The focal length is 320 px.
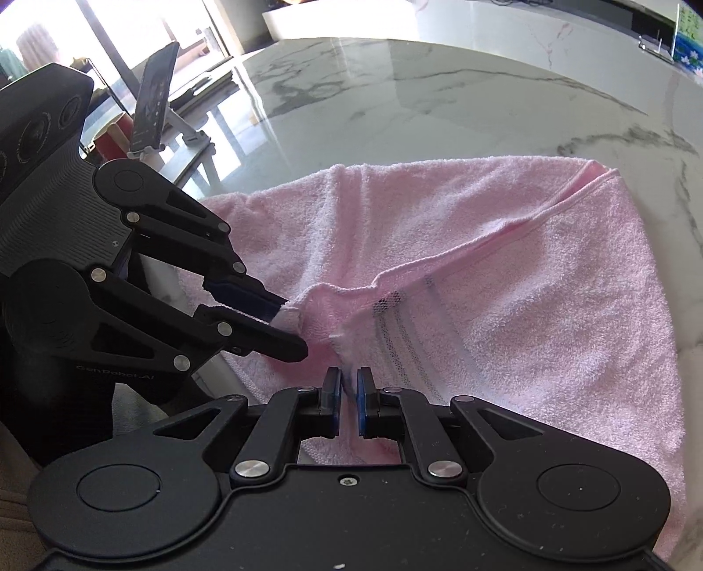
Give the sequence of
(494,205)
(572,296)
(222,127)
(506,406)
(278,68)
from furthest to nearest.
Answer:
1. (278,68)
2. (222,127)
3. (494,205)
4. (572,296)
5. (506,406)

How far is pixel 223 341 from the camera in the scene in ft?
0.457

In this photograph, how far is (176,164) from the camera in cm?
40.4

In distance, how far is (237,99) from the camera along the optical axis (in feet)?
1.600

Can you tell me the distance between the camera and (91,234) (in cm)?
11.6

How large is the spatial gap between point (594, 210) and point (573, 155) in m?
0.089

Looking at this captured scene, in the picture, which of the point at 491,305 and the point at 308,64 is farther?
the point at 308,64

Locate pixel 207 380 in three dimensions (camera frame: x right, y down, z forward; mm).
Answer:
(-107, 64, 227)

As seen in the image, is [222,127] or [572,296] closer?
[572,296]

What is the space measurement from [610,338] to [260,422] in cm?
20.7

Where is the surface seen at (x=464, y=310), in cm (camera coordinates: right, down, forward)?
(7.3, 0.9, 20.0)

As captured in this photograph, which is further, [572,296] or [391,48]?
[391,48]

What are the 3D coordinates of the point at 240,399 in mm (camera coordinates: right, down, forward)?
(-32, 31, 90)

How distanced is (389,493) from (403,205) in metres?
0.226

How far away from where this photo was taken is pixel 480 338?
0.619 ft

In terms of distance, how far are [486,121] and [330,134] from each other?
0.176 metres

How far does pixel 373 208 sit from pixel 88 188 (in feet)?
0.643

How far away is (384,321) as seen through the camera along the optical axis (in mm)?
203

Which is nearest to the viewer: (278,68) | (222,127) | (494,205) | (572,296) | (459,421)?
(459,421)

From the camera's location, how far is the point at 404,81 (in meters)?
0.378

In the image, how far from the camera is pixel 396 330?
0.201 m

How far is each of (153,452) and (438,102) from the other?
408 mm

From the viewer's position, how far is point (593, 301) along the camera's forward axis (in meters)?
0.177
